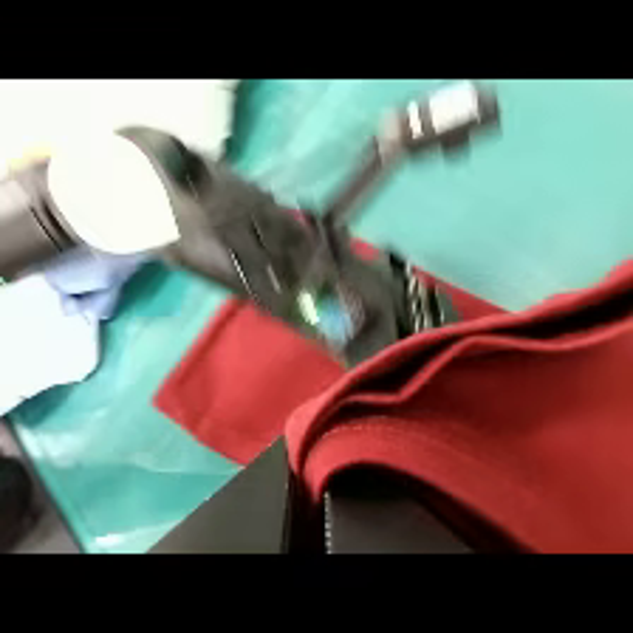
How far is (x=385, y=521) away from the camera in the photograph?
117 mm

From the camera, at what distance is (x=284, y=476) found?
136 millimetres

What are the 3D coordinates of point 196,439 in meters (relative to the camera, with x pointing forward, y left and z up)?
(0.553, 0.067, -0.075)

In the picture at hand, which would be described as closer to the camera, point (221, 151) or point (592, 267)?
point (592, 267)

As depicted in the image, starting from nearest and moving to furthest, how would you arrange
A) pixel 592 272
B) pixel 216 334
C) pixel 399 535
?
pixel 399 535 < pixel 592 272 < pixel 216 334

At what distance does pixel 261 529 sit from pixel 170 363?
1.594 ft

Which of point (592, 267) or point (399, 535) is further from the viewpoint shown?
point (592, 267)

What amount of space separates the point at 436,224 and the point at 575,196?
93mm

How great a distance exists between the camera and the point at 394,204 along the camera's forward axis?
19.67 inches

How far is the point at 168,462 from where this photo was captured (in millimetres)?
565

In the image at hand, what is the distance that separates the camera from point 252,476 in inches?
5.29

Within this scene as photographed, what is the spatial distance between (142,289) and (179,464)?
0.590ft

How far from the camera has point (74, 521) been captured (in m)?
0.61

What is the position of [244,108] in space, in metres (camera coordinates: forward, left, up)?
(0.616, 0.029, 0.231)

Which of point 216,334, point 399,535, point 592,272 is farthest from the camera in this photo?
point 216,334

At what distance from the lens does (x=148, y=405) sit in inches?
23.32

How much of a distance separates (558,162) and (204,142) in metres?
0.30

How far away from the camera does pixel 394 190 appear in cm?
50.3

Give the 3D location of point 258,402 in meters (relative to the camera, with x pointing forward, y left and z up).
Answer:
(0.524, 0.013, -0.041)

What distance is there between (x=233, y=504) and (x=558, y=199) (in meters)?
0.39

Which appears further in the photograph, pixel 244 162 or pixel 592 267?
pixel 244 162

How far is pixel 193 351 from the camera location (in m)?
0.57

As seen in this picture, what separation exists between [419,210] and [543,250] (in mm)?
98
